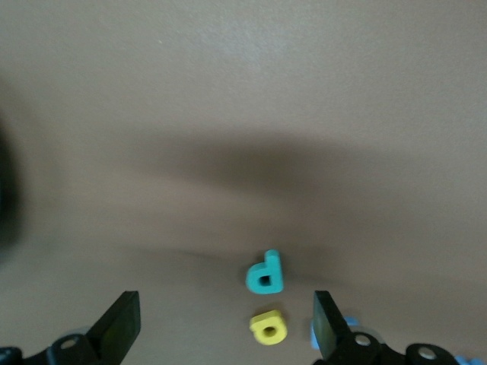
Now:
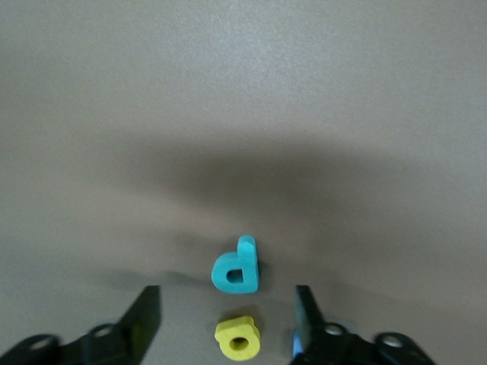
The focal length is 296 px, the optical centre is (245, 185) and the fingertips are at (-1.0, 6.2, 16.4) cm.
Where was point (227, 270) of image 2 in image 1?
[258, 277]
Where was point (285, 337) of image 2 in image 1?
[306, 324]
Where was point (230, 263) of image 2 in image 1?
[260, 272]
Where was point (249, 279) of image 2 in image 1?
[275, 283]
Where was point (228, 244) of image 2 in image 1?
[257, 256]
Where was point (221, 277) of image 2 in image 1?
[253, 282]
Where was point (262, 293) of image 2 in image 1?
[287, 291]
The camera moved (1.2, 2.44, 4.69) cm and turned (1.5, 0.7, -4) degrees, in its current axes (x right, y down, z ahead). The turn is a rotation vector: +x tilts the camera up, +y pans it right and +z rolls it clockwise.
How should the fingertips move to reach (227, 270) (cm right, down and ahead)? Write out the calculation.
Match in image 1: (258, 277)
Lens distortion: small
With the camera's turn undone = (258, 277) rotated by (-1.5, -0.7, 4) degrees = (248, 286)
Disparity in x = 248 − 227 = 21 px
Pixels from centre = 248 − 245 = 3 px
Depth = (focal length × move right − pixels from centre × move ahead) ÷ disparity = (296 × 1.2 − 3 × 4.69) ÷ 21 = (355.2 − 14.07) ÷ 21 = 341.13 ÷ 21 = 16.2 cm
Right of the camera = (x − centre x) × depth ÷ focal length = (227 − 245) × 16.2 ÷ 296 = -1.0 cm
Down from the camera = (y − centre y) × depth ÷ focal length = (270 − 185) × 16.2 ÷ 296 = 4.7 cm
Offset = (right, down, depth) − fingertips = (-1.0, 4.7, 16.2) − (-1.0, 6.2, 16.4) = (0.0, -1.5, -0.2) cm
If I closed now, would that point be between the fingertips? maybe
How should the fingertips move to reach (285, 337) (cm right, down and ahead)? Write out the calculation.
Match in image 1: (306, 324)
Lens distortion: small
With the camera's turn undone = (306, 324) rotated by (-1.5, -0.7, 4) degrees = (293, 337)
Disparity in x = 293 − 285 = 8 px, too small to triangulate
Depth by eye ≈ 17.9 cm
Right of the camera = (x − centre x) × depth ÷ focal length = (285 − 245) × 17.9 ÷ 296 = 2.4 cm
Down from the camera = (y − centre y) × depth ÷ focal length = (337 − 185) × 17.9 ÷ 296 = 9.2 cm
Offset = (right, down, depth) − fingertips = (2.4, 9.2, 17.9) − (-1.0, 6.2, 16.4) = (3.4, 3.0, 1.5) cm
If I closed now, would that point be between the fingertips? no
